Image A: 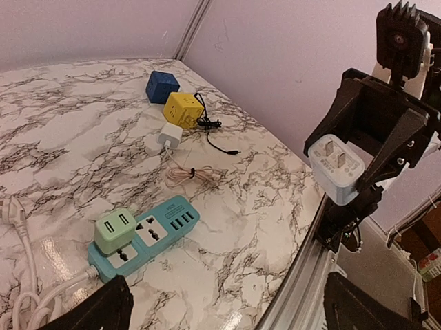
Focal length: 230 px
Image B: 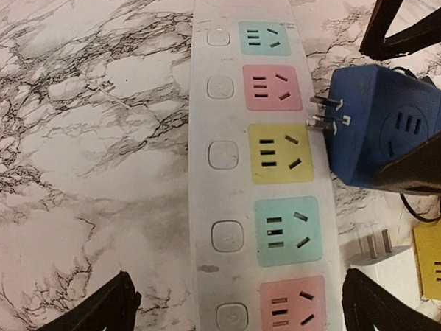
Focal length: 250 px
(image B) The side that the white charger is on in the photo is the right.
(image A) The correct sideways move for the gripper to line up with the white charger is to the right.
